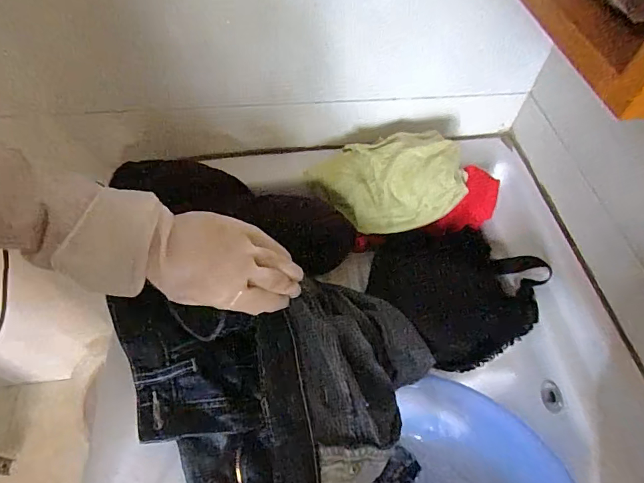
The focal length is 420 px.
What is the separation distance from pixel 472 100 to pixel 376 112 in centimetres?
12.6

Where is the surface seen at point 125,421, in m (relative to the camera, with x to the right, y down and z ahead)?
(-0.180, 0.164, 0.381)

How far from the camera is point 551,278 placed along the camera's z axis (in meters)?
0.48

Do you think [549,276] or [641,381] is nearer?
[641,381]

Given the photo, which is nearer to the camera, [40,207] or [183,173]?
[40,207]

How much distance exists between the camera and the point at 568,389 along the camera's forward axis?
17.73 inches

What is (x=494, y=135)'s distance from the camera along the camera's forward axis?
59.3 cm

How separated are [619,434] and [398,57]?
1.496 ft

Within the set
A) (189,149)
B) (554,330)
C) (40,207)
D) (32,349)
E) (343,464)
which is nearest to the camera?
(40,207)

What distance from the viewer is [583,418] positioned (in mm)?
433

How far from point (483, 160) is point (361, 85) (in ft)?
0.64

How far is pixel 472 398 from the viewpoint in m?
0.43

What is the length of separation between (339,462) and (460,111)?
45.0 cm

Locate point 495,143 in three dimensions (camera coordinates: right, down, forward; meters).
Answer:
(0.238, -0.134, 0.570)

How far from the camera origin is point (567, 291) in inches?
18.37

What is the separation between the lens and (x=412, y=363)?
0.42 m

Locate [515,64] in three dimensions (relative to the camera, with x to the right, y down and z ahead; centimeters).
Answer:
(23.1, -21.1, 49.8)

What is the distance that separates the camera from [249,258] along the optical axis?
34.4 cm

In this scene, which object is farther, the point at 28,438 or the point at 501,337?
the point at 28,438

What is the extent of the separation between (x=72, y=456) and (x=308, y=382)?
3.494 feet

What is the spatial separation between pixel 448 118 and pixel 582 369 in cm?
33.5

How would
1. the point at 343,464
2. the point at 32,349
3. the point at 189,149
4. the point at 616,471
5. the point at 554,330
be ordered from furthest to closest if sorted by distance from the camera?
the point at 32,349 → the point at 189,149 → the point at 554,330 → the point at 616,471 → the point at 343,464

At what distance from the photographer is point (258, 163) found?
21.84 inches
